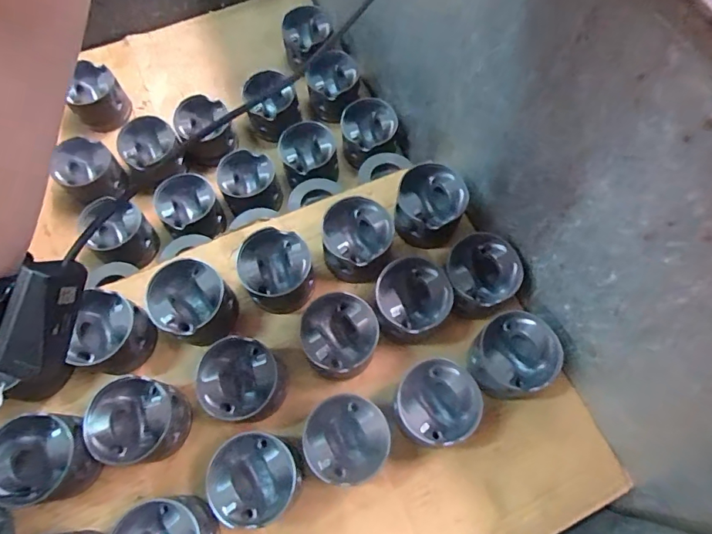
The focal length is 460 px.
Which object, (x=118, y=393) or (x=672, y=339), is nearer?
(x=672, y=339)

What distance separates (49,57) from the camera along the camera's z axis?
212 mm

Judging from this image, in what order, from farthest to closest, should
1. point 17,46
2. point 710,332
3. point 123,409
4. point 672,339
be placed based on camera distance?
point 123,409, point 672,339, point 710,332, point 17,46

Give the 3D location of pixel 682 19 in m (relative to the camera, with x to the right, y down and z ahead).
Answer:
(0.199, -0.151, 0.278)

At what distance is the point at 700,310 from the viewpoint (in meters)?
0.345

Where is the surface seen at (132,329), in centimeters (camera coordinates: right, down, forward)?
(-25.1, 7.0, 51.5)

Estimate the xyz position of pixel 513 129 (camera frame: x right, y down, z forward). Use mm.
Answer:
(162, -142, 471)

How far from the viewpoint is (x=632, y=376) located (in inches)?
17.61

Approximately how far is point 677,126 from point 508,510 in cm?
41.0

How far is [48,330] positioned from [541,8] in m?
0.424

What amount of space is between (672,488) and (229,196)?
0.644 m

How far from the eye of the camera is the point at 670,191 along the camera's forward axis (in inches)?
13.00

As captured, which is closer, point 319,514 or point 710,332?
point 710,332

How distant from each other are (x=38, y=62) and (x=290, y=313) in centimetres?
41.0

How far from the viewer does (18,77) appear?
208 mm

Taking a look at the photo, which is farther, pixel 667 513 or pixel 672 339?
pixel 667 513

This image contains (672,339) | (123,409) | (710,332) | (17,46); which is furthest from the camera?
(123,409)

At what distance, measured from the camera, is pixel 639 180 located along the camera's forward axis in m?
0.351

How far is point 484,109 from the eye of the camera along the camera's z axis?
0.507 meters

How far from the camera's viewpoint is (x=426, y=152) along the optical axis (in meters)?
0.688

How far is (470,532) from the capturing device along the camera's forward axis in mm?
490

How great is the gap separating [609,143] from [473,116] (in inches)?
7.83

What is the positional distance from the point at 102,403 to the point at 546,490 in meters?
0.487
